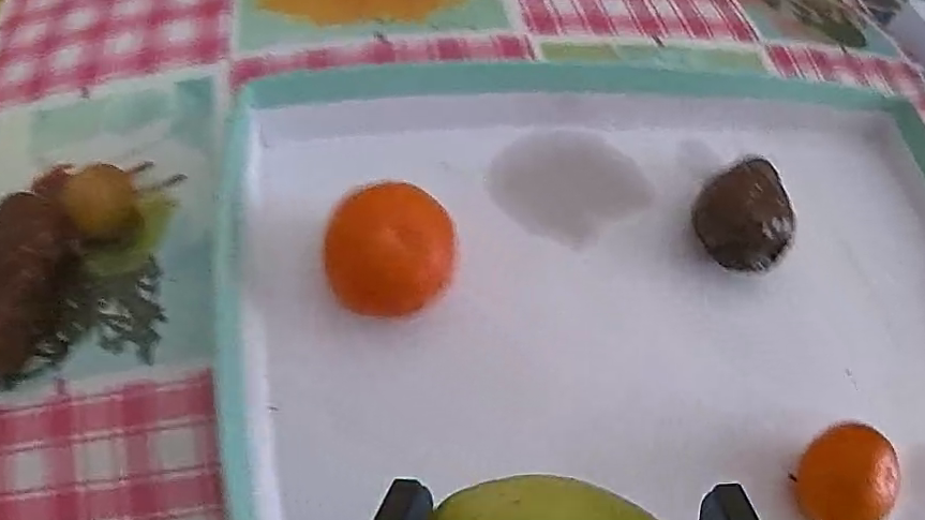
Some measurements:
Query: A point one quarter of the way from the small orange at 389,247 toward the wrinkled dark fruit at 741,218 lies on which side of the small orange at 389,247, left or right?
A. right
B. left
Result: A. right
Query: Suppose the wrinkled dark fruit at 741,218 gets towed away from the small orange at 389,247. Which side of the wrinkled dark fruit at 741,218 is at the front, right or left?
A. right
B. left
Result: A. right
